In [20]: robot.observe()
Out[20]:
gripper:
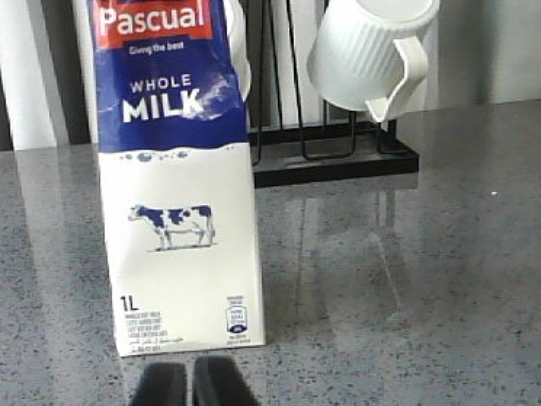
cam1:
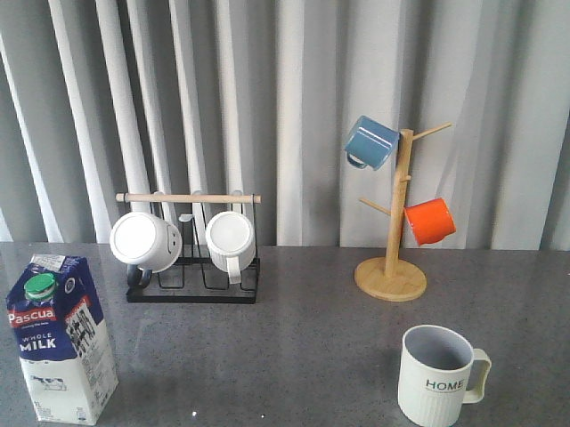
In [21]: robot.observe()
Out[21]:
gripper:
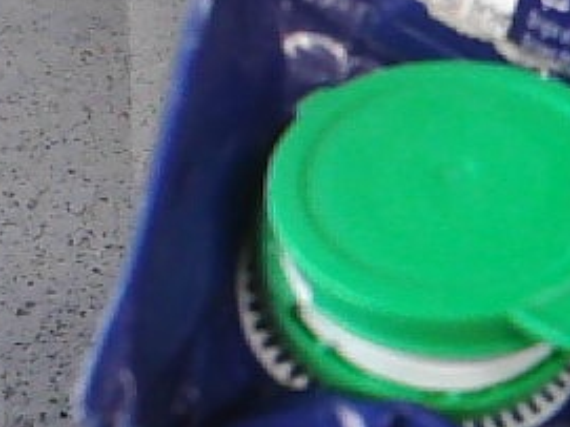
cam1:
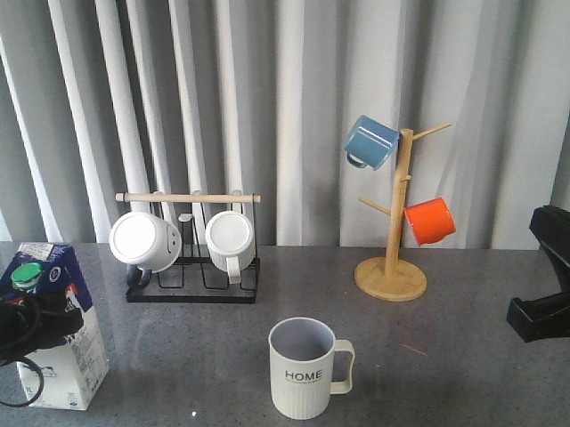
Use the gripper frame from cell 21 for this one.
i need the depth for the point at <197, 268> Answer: Maybe 75 mm.
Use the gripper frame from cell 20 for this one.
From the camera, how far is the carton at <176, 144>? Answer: Estimated at 306 mm.
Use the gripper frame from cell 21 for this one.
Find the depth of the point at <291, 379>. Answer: Close to 77 mm.
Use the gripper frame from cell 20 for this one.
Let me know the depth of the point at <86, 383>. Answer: The depth is 330 mm.
